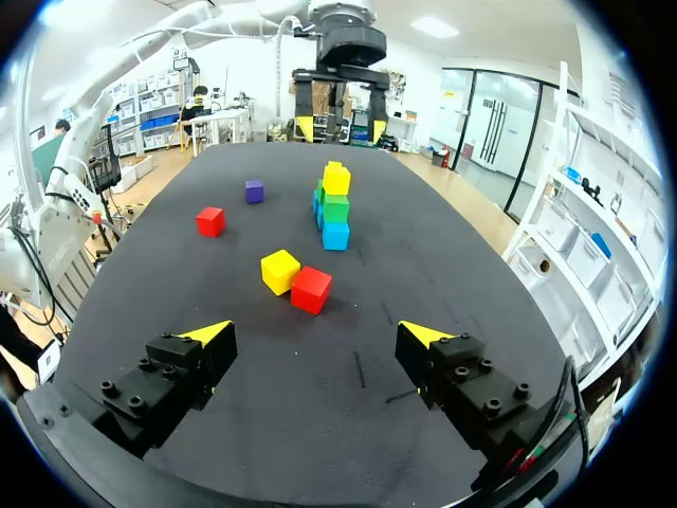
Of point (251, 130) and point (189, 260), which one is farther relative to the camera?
point (251, 130)

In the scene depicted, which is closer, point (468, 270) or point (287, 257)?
point (287, 257)

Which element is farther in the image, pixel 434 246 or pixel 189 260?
pixel 434 246

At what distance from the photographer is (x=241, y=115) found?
215.2cm

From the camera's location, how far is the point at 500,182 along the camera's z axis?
2.801 meters

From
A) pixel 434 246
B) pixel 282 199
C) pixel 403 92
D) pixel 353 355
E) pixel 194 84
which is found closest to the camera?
pixel 353 355

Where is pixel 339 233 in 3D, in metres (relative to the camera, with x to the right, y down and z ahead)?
(0.019, -0.017, 0.282)

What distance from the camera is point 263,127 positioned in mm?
3699

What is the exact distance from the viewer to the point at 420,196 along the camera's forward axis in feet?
1.607

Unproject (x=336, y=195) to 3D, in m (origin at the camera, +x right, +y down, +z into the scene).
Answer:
(0.017, -0.068, 0.292)

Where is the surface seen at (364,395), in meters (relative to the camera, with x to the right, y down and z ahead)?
(0.033, 0.122, 0.152)

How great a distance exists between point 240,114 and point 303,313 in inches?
98.07

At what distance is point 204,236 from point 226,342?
0.794ft

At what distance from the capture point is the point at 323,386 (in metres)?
0.156

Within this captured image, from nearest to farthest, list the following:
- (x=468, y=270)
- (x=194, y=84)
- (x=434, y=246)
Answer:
(x=468, y=270) < (x=434, y=246) < (x=194, y=84)

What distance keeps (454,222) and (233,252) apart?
418 millimetres

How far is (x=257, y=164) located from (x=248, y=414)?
0.541 metres

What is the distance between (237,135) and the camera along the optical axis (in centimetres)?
243.1

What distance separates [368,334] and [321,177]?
0.389 metres

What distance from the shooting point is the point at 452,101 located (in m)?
3.441

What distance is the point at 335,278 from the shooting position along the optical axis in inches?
10.05

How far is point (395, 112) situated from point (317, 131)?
193.4cm

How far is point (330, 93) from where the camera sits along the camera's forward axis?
223.2cm
